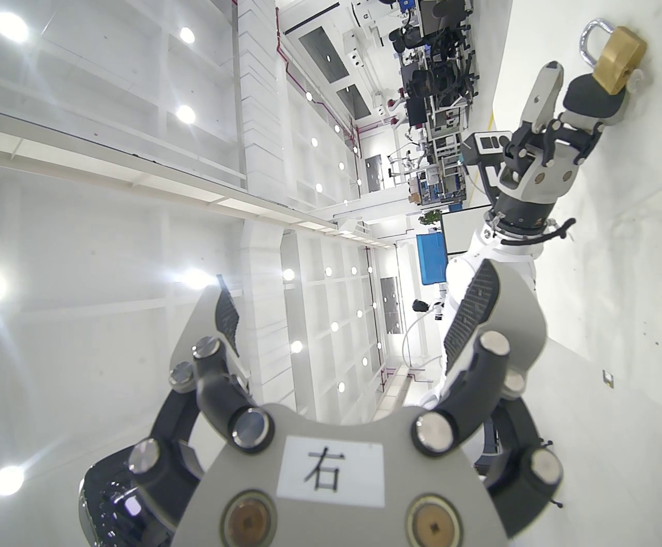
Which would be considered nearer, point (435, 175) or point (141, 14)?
point (141, 14)

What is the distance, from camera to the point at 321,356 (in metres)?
5.389

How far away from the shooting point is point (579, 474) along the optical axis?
2069 mm

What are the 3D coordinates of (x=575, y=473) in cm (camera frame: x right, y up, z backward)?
(232.2, -206.5, -215.2)

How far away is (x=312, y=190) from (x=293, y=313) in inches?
110.06

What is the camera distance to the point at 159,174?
9.230 ft

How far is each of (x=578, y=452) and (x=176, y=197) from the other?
530.7 centimetres

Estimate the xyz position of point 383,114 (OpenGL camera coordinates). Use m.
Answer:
(1.236, 3.844, -6.435)

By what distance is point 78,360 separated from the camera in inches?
95.07

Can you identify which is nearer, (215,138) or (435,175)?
(215,138)

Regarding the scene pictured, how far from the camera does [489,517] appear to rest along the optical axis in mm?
44

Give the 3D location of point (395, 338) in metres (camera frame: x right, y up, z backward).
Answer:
(1.707, -2.182, -7.052)

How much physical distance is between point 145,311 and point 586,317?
392.4cm

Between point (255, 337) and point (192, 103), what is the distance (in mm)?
3885

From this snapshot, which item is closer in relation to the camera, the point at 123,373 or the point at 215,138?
the point at 123,373

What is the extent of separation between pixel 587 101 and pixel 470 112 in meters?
5.494

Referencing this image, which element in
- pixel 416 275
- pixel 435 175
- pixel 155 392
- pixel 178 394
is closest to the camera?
pixel 178 394

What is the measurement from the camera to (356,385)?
6341 mm

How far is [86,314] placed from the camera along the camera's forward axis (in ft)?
8.310

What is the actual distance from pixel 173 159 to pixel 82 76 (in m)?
1.341

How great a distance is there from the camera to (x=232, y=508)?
0.151 ft

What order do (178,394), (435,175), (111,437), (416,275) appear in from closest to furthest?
(178,394), (111,437), (435,175), (416,275)

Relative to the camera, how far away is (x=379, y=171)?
6943 mm
